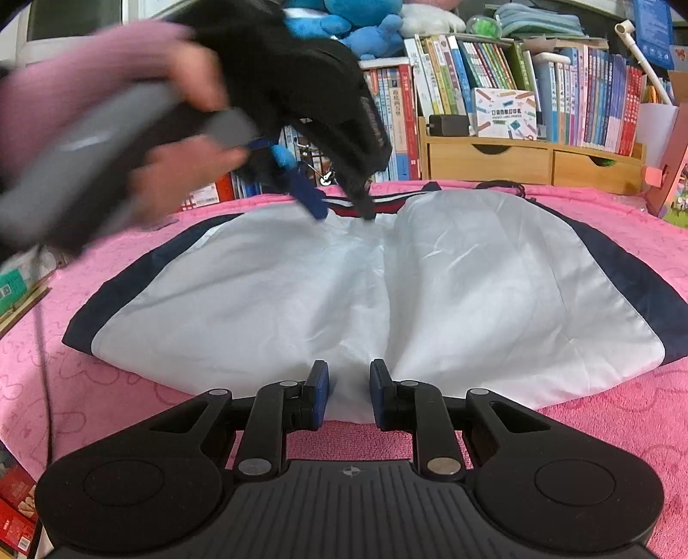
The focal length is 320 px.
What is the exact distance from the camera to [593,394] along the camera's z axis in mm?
129

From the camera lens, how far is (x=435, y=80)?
0.50 meters

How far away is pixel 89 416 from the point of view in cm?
15.3

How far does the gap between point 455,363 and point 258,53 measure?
6.66 inches

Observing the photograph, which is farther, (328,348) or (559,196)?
(559,196)

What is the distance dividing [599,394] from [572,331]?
1.62 inches

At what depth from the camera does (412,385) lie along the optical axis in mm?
97

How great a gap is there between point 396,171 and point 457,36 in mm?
322

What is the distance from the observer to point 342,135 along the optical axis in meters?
0.13

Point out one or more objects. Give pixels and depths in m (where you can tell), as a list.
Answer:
- red-white-navy striped ribbed band (389,206)
- mauve cuff (86,75)
- fuzzy pink blanket (602,429): 0.117 m

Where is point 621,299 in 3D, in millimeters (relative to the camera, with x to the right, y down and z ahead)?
(180, 1, 156)

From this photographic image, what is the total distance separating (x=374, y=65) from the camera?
1.517 feet

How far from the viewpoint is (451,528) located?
4.1 centimetres

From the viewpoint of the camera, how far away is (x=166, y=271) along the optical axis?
0.811 ft

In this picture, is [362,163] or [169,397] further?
[169,397]

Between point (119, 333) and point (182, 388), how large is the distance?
78mm

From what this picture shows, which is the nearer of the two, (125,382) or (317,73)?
(317,73)

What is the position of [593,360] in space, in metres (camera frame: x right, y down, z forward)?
(0.129, 0.033, 0.132)
